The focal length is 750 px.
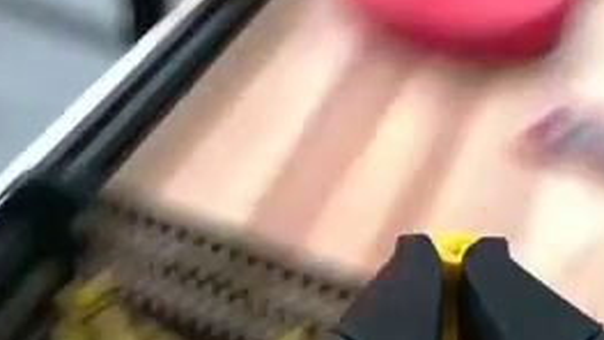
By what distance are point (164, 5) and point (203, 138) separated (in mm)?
125

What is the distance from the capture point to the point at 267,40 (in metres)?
0.418

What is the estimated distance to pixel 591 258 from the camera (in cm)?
32.4

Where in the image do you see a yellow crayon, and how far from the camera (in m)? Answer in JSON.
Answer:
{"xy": [446, 251], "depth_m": 0.096}

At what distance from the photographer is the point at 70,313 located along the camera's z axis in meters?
0.298

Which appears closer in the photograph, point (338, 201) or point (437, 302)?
point (437, 302)

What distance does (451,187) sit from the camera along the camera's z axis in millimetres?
351

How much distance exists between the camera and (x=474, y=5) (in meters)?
0.403

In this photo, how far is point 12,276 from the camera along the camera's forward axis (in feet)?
0.934

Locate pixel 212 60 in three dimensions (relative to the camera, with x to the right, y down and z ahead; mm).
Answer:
(-46, -58, 400)

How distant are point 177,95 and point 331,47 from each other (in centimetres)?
9.1

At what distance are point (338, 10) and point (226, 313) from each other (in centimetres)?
21.7

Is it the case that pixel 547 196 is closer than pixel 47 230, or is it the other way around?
pixel 47 230

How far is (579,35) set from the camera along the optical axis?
0.427m

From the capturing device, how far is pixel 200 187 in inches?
13.75

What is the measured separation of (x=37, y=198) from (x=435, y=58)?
0.222m

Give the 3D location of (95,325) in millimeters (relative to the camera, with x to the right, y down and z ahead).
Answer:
(-77, 59, 294)

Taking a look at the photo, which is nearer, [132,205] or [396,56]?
[132,205]
